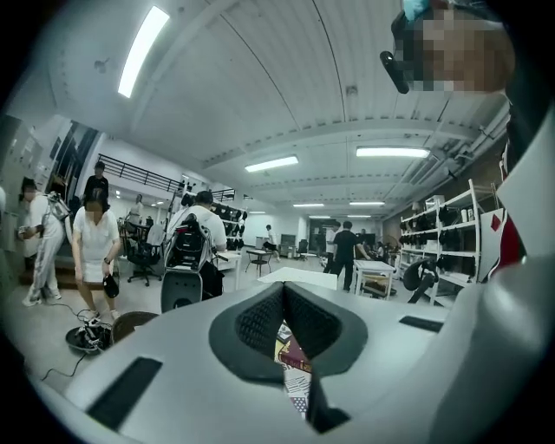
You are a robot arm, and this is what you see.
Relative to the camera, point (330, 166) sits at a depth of 284 cm.
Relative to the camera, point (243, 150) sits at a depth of 232 cm.
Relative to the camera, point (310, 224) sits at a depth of 546 cm.
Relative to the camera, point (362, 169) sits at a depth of 272 cm.
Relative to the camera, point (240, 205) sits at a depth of 437 cm.
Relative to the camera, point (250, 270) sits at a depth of 372 cm.
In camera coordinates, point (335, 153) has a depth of 237 cm.
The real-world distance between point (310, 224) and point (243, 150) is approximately 404 cm.
